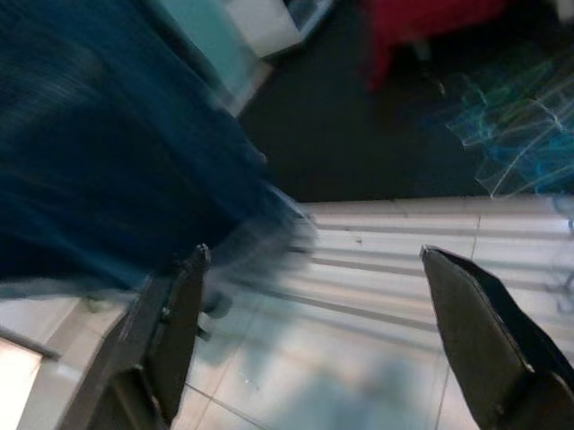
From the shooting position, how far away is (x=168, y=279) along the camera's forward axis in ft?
0.286

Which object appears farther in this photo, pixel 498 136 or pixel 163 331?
pixel 498 136

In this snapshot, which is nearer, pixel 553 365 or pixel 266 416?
pixel 553 365

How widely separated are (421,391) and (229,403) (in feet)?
1.528

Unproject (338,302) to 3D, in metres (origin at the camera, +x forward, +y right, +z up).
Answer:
(0.923, 0.132, -0.233)

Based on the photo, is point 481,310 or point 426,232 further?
point 426,232

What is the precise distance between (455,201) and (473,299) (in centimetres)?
95.0

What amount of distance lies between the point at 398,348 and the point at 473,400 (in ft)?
2.559

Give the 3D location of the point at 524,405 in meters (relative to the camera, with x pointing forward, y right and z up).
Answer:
(0.067, 0.044, -0.036)

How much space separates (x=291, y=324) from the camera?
95.2 centimetres

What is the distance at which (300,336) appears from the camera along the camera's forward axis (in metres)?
0.918

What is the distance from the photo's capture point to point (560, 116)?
937 millimetres

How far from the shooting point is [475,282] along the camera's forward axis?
0.280 feet

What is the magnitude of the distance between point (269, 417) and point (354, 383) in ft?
0.709

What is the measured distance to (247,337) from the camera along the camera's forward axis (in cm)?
100.0

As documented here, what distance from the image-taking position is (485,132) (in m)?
1.032

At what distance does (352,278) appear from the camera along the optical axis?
3.110ft

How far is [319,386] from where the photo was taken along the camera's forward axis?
822 millimetres

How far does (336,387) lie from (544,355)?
0.825m

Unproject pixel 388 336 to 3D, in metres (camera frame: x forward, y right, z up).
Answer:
(0.814, 0.230, -0.282)

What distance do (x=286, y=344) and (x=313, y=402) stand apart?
0.157 meters
